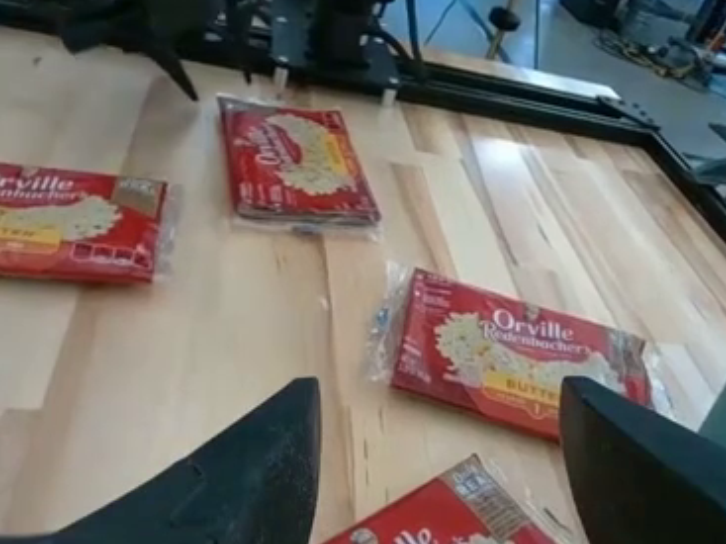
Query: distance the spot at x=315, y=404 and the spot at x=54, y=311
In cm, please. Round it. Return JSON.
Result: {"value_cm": 28}
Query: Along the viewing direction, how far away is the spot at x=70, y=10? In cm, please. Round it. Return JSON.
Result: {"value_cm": 46}
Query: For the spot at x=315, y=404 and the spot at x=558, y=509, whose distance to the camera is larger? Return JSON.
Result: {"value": "spot at x=558, y=509"}
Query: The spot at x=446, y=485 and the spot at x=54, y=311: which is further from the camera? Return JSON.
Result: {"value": "spot at x=54, y=311"}
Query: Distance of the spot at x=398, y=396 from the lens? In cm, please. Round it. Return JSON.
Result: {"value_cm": 34}
